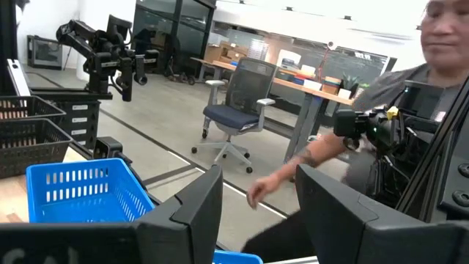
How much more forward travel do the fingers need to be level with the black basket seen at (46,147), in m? 0.247
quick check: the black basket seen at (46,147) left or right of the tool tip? left
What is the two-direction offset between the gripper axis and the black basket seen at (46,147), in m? left by 0.314 / down by 0.091
